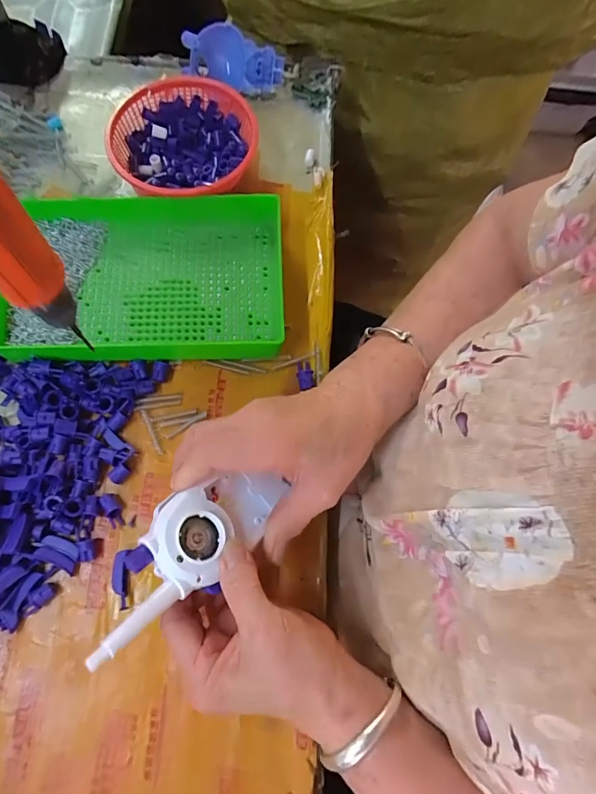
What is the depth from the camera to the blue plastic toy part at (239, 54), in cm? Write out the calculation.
Opposite edges: (180, 37), (284, 77)
Actual size across the line of sight ≈ 11.3 cm
Apparent size = √((284 - 180)² + (77 - 37)²) = 111 px
Focal length ≈ 420 px
Distance from the camera = focal length × actual size / apparent size = 420 × 11.3 / 111 = 42.8 cm
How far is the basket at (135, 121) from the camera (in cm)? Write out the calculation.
Opposite edges: (105, 135), (259, 135)
Actual size across the line of sight ≈ 14.7 cm
Apparent size = 259 - 105 = 154 px
Distance from the camera = focal length × actual size / apparent size = 420 × 14.7 / 154 = 40.1 cm
